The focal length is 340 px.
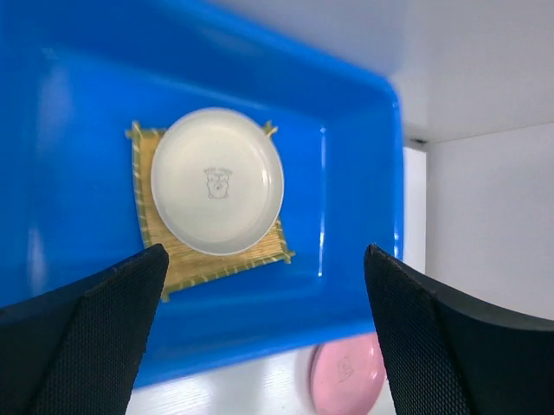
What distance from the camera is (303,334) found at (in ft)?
1.350

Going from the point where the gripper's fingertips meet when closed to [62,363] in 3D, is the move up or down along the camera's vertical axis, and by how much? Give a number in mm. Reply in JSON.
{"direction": "down", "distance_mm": 18}

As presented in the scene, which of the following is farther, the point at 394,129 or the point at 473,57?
the point at 394,129

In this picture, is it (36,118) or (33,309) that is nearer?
(33,309)

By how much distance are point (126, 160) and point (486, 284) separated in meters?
0.752

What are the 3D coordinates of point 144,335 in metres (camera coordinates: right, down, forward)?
(-0.049, 0.046, 0.125)

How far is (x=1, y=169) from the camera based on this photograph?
28.9cm

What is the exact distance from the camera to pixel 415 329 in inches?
3.61

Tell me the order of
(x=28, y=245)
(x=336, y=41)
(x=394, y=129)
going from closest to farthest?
(x=28, y=245) < (x=336, y=41) < (x=394, y=129)

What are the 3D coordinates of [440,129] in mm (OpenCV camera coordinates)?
(355, -178, 736)

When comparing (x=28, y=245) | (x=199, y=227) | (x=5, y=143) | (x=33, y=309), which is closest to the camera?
(x=33, y=309)

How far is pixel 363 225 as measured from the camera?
0.558 metres

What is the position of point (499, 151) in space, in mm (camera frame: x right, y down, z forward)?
(482, -128, 728)

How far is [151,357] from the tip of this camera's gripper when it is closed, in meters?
0.242

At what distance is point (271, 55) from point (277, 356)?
45.6 centimetres

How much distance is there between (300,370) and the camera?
0.585m

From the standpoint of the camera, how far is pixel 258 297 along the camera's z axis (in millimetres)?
528

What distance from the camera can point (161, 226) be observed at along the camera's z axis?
0.445 metres

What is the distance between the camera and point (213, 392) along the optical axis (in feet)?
1.608

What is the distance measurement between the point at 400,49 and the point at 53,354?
1.580ft

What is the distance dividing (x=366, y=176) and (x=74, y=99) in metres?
0.426

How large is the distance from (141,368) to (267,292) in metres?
0.261

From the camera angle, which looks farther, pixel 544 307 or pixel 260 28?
pixel 544 307

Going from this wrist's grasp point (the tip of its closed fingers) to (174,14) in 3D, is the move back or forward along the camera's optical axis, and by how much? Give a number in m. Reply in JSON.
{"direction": "forward", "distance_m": 0.203}

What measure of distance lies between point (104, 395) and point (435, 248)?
862 mm

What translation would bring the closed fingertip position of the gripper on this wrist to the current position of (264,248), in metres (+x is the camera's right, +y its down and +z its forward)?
(-0.013, 0.042, 0.378)

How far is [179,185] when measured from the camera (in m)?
0.454
